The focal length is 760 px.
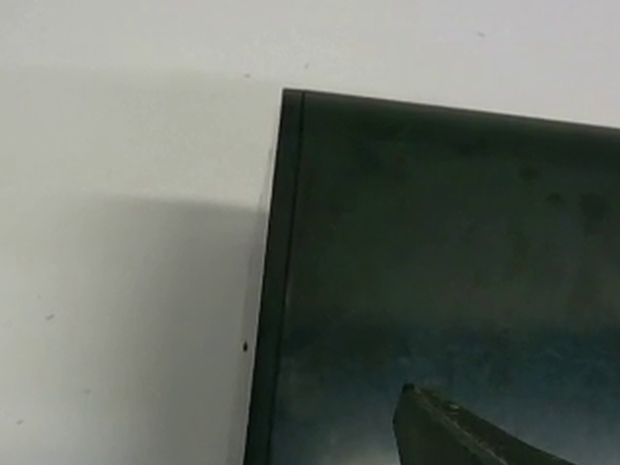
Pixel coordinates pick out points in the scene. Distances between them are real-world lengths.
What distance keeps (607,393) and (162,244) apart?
27.1 cm

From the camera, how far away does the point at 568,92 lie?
1.738 feet

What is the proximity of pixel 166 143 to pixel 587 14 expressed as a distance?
296 mm

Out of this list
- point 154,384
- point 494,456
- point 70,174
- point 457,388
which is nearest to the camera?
point 494,456

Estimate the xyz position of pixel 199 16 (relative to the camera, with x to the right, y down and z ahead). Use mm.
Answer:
(-75, -142, 514)

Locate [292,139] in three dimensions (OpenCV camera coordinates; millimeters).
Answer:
(-7, -35, 294)

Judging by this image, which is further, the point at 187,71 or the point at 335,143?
the point at 187,71

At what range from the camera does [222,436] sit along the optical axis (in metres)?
0.43

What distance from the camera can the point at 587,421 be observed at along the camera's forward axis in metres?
0.27

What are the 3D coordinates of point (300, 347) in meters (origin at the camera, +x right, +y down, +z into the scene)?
(-0.004, 0.040, 0.266)

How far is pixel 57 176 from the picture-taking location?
0.46 metres

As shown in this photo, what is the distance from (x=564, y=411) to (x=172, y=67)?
0.34 m

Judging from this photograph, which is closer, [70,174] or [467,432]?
[467,432]

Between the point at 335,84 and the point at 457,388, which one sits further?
the point at 335,84

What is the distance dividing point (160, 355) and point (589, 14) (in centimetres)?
36.6

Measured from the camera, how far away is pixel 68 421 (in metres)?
0.42

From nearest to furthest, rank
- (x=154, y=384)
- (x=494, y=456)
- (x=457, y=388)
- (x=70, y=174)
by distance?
1. (x=494, y=456)
2. (x=457, y=388)
3. (x=154, y=384)
4. (x=70, y=174)

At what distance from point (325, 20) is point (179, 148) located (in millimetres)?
133

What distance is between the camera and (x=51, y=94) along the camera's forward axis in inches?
18.97

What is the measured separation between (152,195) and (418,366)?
25.0 centimetres

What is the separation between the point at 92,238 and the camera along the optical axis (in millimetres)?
454

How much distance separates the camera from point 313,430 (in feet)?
0.85

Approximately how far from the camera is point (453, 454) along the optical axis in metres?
0.12
